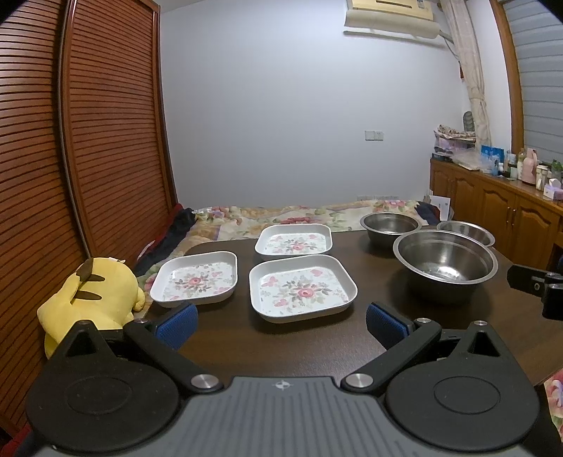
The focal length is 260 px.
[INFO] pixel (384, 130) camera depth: 2036 mm.
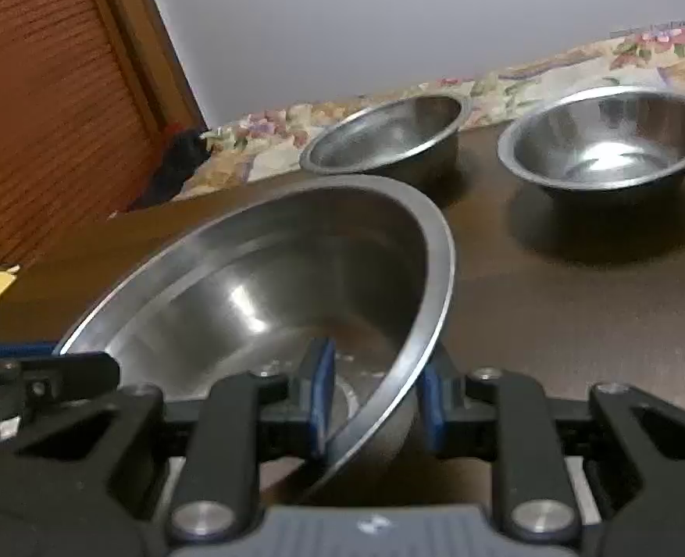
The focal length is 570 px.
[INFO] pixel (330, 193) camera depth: 199 mm.
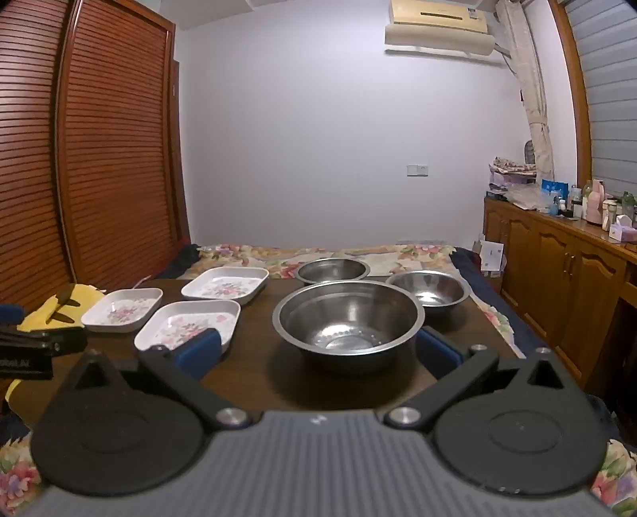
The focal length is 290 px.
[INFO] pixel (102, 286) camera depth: 891 mm.
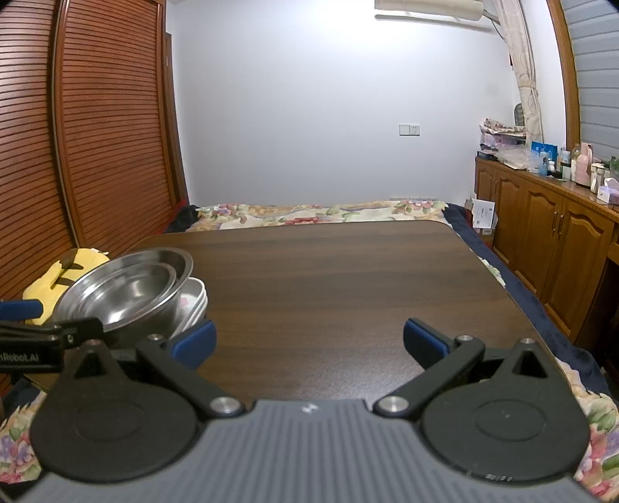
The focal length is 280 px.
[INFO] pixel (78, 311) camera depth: 233 mm.
